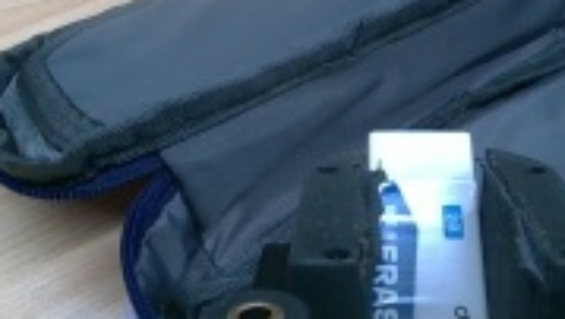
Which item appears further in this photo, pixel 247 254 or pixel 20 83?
pixel 20 83

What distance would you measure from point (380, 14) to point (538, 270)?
130mm

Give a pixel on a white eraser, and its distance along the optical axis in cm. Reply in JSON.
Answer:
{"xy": [424, 266], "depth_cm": 9.8}

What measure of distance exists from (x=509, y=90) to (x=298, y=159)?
8.0 cm

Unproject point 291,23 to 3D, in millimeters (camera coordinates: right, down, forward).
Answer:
(3, -40, 206)

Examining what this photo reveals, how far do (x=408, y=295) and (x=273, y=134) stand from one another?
0.326 feet

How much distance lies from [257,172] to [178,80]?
0.033 metres

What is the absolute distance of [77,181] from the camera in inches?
6.78

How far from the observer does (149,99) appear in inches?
7.19

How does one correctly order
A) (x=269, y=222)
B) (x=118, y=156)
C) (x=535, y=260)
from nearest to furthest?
(x=535, y=260), (x=118, y=156), (x=269, y=222)

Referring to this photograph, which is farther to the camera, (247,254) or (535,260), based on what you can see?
(247,254)

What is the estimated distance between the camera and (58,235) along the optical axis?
0.207 meters

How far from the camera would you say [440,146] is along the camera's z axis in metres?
0.117

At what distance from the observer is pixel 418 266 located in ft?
0.323

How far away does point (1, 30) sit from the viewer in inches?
10.55

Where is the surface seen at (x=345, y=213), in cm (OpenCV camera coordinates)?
(0.8, 0.7, 8.6)

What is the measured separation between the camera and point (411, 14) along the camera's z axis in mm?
197

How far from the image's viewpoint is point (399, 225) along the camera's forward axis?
0.342ft
